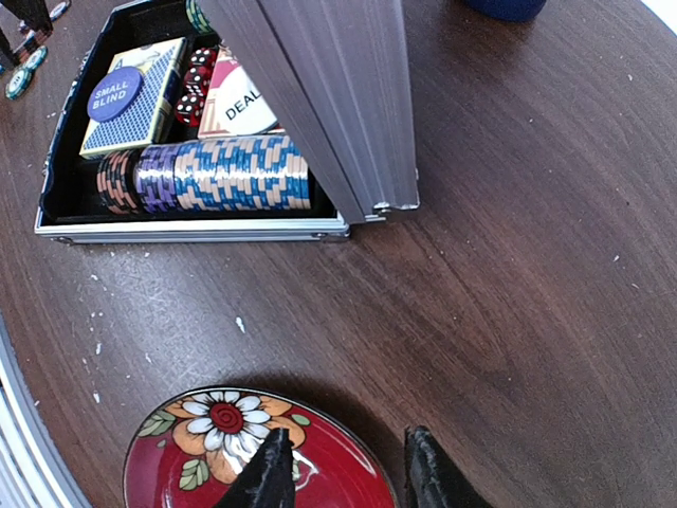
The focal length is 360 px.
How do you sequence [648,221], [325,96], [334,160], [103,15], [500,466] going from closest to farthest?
[325,96] → [334,160] → [500,466] → [648,221] → [103,15]

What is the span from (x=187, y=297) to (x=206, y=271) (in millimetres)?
19

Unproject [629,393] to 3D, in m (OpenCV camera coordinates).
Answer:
(0.181, 0.090, 0.164)

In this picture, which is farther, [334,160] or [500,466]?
[500,466]

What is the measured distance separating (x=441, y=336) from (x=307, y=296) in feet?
0.244

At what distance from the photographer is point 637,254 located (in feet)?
0.600

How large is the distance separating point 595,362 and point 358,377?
143 millimetres

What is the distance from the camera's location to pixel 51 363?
0.611 ft

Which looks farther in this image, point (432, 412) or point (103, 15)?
point (103, 15)

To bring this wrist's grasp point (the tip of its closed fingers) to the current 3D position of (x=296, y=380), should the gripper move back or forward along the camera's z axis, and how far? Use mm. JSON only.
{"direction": "forward", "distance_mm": 88}

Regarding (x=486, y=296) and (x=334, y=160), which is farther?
(x=486, y=296)

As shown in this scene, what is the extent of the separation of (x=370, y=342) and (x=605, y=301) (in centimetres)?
14.8

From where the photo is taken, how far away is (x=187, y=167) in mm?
161

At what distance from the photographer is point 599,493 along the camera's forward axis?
0.150 metres

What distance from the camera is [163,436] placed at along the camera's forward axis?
6.39 inches

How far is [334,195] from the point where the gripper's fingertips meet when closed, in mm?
81

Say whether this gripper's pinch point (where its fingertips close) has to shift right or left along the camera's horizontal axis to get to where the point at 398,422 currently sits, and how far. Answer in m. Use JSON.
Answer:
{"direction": "right", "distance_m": 0.027}

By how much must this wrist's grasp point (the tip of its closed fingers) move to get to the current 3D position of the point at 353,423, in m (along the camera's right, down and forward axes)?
(0.004, 0.036, 0.081)

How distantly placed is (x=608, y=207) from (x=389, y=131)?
192 mm

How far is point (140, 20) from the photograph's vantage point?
226 mm

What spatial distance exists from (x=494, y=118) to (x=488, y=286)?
10.9cm

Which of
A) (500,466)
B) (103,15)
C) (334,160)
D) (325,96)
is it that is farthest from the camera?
(103,15)

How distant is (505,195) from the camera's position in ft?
0.642

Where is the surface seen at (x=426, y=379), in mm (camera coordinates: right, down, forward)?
(43, 67, 176)

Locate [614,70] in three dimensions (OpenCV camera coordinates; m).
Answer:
(0.228, -0.152, 0.215)

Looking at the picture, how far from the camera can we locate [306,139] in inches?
3.44

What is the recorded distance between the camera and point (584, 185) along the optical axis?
195mm
